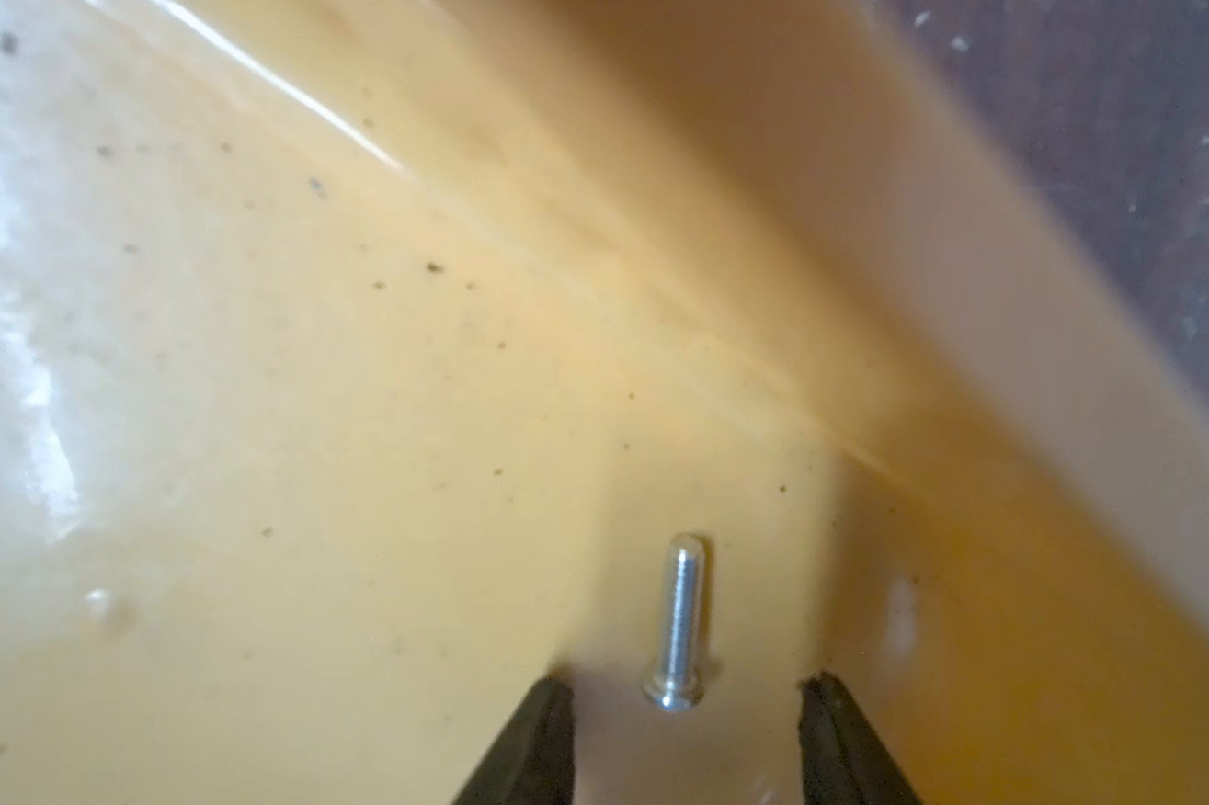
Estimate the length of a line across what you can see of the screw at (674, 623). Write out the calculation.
True span ≈ 2.8 cm
Opposite edges: (671, 710), (678, 535)
Apparent span = √((678 − 671)² + (710 − 535)²) = 175 px
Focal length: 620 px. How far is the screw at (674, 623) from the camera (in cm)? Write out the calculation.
Distance = focal length × true span / apparent span = 620 × 2.8 / 175 = 9.9 cm
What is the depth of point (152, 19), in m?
0.065
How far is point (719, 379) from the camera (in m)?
0.089
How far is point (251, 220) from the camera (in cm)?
7.2
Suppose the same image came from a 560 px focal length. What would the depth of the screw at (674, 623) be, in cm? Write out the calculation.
Distance = focal length × true span / apparent span = 560 × 2.8 / 175 = 9.0 cm
